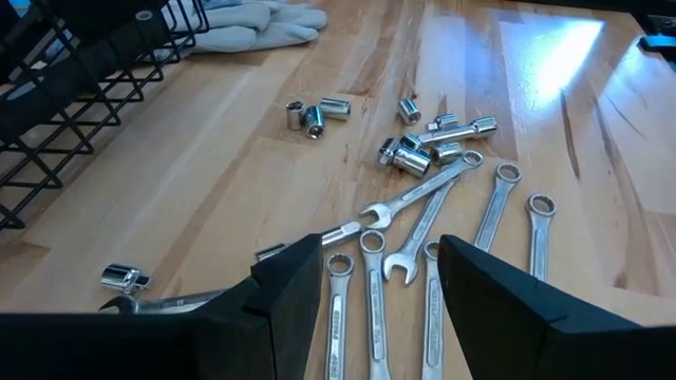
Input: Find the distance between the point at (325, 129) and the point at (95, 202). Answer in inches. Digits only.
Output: 7.4
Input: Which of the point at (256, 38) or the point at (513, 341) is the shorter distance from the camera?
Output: point at (513, 341)
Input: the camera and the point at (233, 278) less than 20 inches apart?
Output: yes
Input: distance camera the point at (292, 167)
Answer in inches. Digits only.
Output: 10.9
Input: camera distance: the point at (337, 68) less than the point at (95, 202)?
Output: no
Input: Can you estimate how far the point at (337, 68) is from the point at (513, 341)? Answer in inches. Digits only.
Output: 14.0
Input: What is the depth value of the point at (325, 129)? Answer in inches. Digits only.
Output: 12.1
